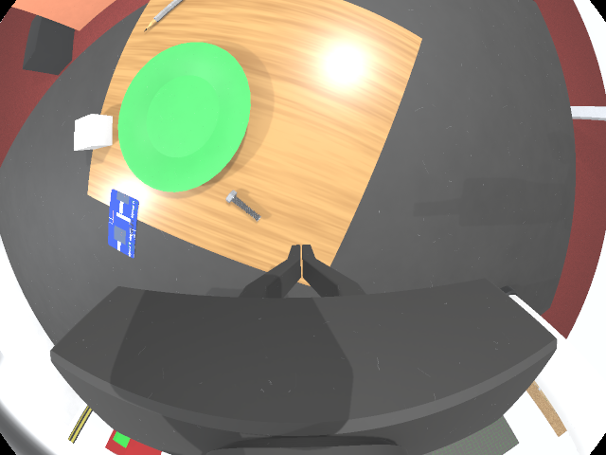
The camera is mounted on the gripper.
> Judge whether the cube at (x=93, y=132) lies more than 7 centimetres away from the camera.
yes
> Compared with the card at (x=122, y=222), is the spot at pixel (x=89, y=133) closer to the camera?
yes
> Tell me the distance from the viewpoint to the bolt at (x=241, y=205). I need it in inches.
8.9 inches
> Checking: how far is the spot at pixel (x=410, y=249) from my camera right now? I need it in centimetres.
25.7 centimetres
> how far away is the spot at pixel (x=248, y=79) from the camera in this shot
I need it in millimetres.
196 millimetres
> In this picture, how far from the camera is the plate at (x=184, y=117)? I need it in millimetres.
201 millimetres
